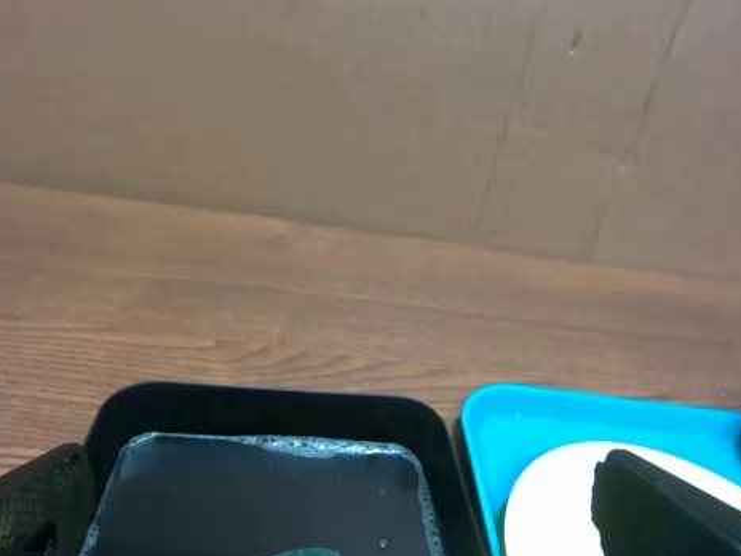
Question: How far is the blue plate near column 523, row 420 from my fingertips in centimetres?
Answer: 30.0

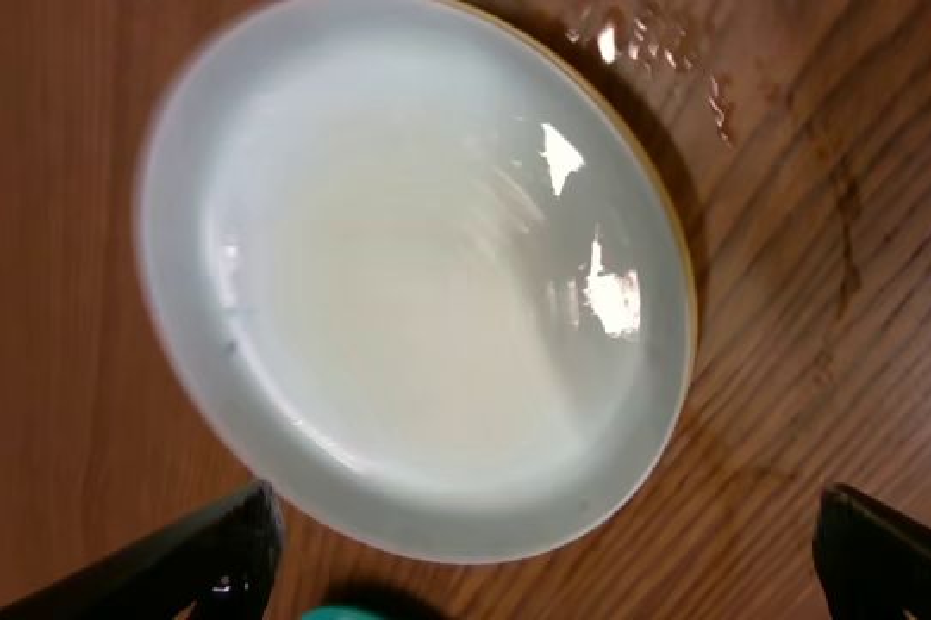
Question: How far is the top plate near column 409, row 243 from my fingertips in centimetres?
Answer: 12.5

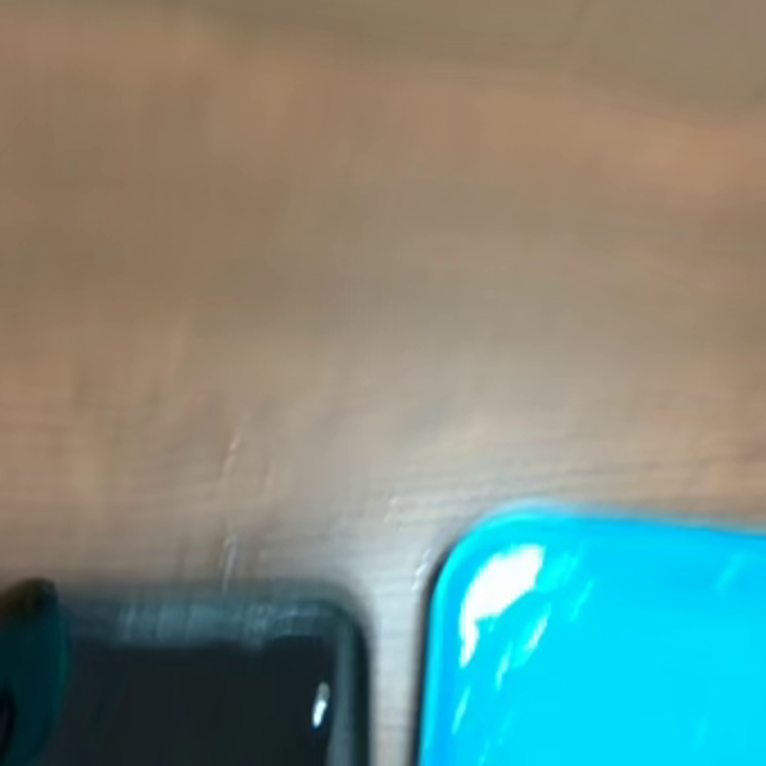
Question: How far is the blue plate near column 597, row 645 from my fingertips in centimetres?
Answer: 29.5

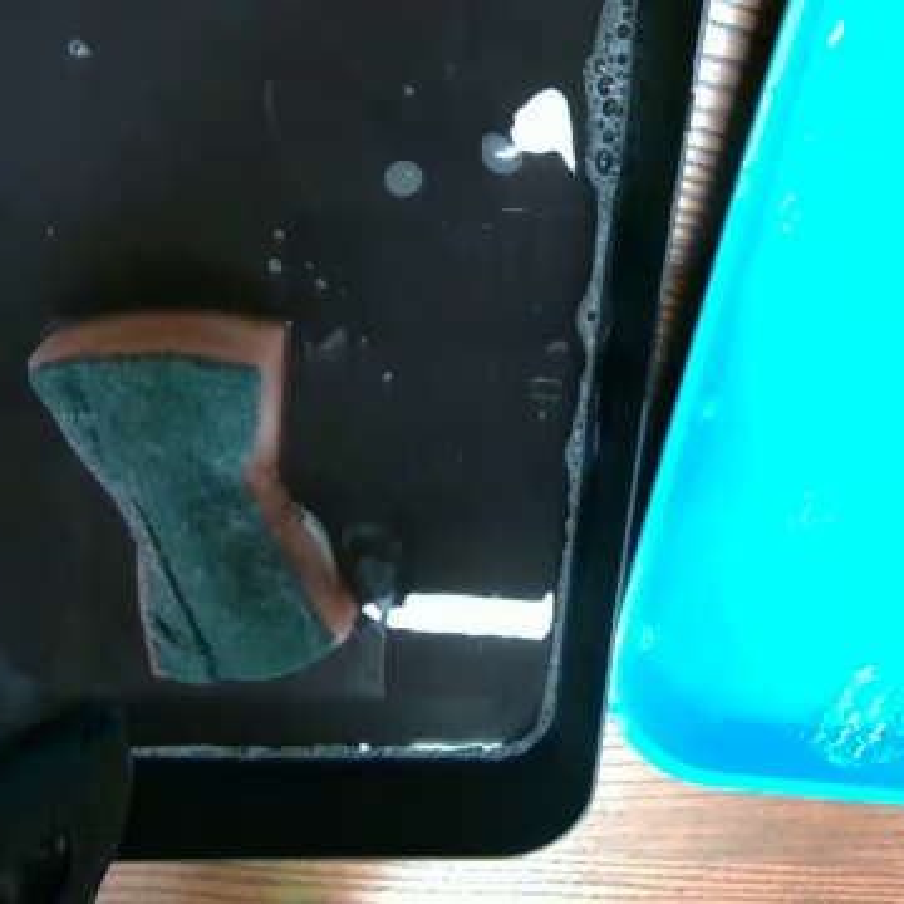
Question: How far is the wet black tray near column 217, row 807 from my fingertips in centimetres?
Answer: 18.2

